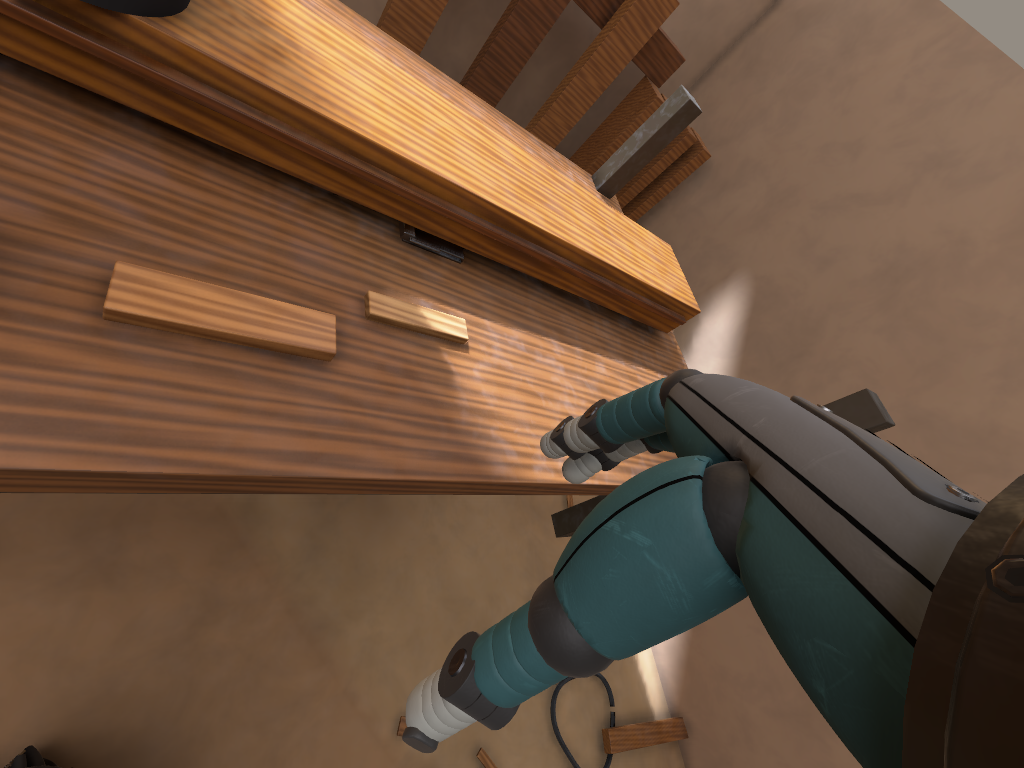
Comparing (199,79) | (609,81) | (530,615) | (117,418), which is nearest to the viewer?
(530,615)

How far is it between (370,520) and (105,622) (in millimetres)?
563

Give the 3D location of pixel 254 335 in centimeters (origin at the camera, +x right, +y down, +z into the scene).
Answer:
(-23.7, -4.5, 41.5)

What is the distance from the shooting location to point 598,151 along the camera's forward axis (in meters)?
1.815

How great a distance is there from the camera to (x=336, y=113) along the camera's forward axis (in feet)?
1.624

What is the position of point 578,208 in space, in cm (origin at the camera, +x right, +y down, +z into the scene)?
(12.0, -31.7, 81.5)

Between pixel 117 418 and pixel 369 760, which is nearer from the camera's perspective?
pixel 117 418

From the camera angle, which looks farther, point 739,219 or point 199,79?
point 739,219

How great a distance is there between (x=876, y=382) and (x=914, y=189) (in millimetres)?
584

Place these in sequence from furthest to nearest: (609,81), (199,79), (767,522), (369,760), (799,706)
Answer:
(609,81) > (799,706) > (369,760) > (199,79) > (767,522)

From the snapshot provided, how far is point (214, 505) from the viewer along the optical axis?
3.464 ft

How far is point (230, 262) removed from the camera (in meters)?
0.454

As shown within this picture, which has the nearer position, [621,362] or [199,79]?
[199,79]

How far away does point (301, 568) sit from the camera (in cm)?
110.9

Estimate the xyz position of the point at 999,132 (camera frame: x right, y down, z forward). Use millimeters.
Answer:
(1315, -679, 1218)

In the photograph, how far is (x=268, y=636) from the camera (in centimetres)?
100.6

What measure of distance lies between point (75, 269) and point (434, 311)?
338 millimetres

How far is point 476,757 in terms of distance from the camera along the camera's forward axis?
116.1cm

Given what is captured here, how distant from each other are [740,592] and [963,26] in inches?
81.83

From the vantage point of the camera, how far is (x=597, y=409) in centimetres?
15.0

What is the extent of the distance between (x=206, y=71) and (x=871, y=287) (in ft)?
5.530

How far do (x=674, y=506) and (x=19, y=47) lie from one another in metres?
0.625

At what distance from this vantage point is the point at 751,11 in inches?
70.03
